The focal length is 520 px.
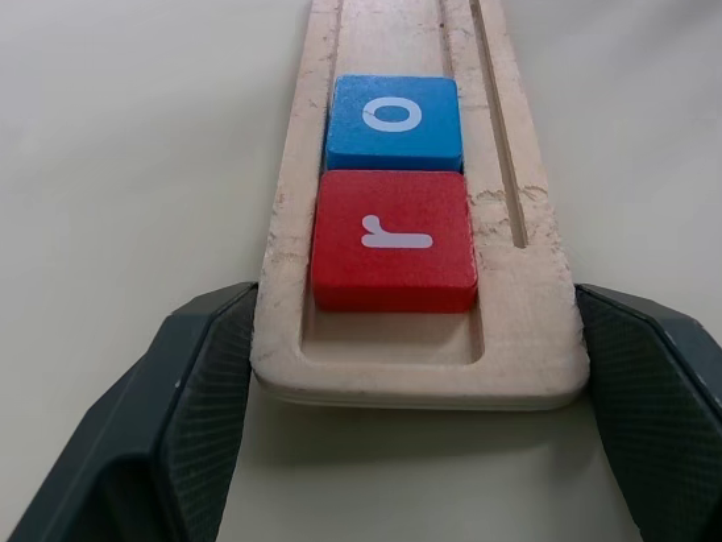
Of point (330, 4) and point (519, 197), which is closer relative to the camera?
point (519, 197)

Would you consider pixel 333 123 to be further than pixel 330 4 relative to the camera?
No

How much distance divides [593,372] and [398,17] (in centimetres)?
12.8

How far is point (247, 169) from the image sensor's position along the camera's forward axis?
0.446 ft

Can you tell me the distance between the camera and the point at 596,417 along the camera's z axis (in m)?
0.086

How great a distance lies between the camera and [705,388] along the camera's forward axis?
0.062m

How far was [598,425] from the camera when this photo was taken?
8.5cm

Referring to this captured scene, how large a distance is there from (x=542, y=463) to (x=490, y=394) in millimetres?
15

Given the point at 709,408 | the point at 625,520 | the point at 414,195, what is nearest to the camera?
the point at 709,408

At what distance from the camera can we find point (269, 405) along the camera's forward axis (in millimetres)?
98

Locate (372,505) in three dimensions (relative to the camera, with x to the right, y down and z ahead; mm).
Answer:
(2, 38, 85)

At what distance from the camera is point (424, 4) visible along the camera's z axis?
169 millimetres

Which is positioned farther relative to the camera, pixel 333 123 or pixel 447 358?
pixel 333 123

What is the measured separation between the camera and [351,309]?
0.097 metres

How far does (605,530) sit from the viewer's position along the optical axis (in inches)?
3.16

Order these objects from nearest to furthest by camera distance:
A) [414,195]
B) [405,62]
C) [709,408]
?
[709,408]
[414,195]
[405,62]

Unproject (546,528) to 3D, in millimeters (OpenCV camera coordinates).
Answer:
(29, 41, 81)

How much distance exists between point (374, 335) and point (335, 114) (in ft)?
0.179

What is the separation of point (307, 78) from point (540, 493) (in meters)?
0.113

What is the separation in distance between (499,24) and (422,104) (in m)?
0.055

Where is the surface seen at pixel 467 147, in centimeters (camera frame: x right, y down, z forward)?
(2.5, -2.9, 12.1)

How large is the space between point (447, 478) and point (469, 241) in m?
0.042

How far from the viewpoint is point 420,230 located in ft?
0.325
